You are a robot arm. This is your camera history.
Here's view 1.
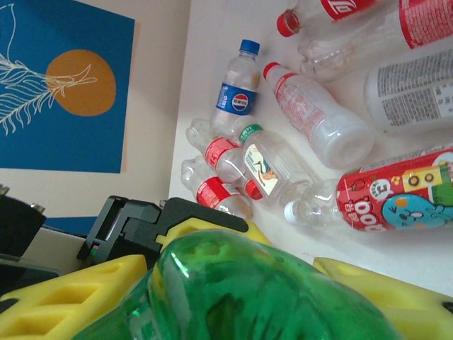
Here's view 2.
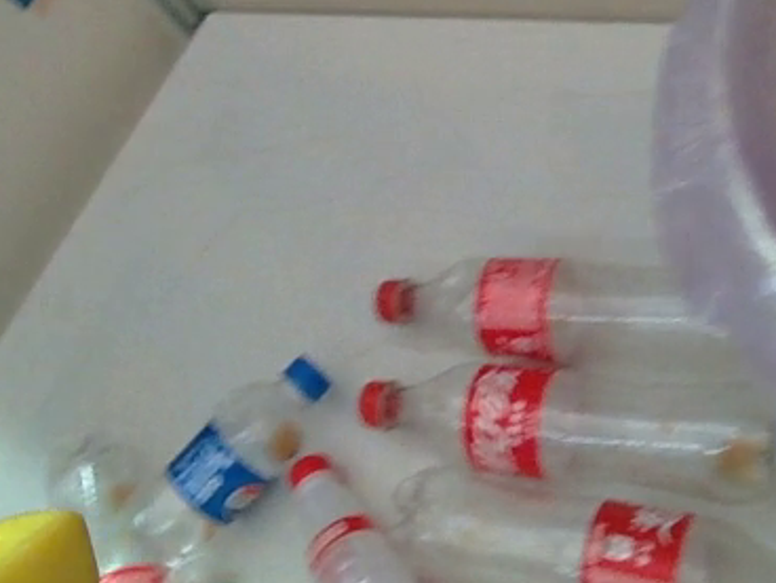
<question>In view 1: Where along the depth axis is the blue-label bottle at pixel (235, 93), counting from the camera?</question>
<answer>around 43.6 centimeters</answer>
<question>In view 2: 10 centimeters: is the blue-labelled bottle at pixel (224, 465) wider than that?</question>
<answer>no</answer>
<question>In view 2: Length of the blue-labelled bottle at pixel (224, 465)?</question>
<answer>around 15.0 centimeters</answer>
